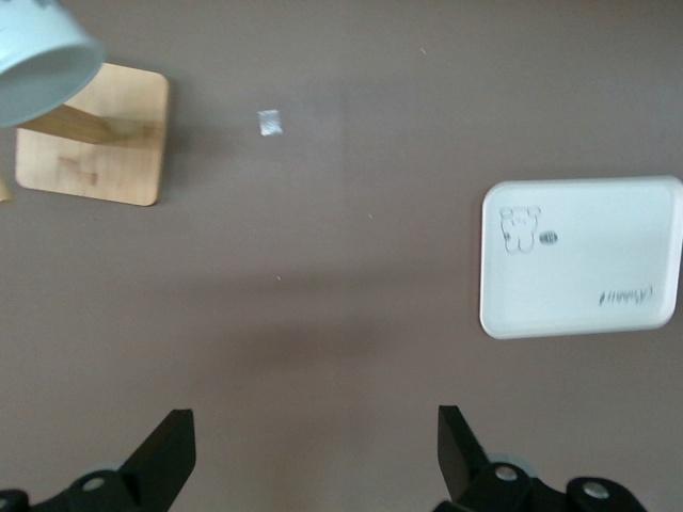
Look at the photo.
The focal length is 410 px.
Input: If the gripper moves 4 in in the direction it points, is it still short of the white cup, or not?
Output: Yes
Input: on the wrist cam picture how far up or down is the white cup from where the fingers aim
Output: Up 7.6 in
Input: If I wanted my jaws lined up with the white cup, how far would I slide sideways?
Output: Left 7.9 in
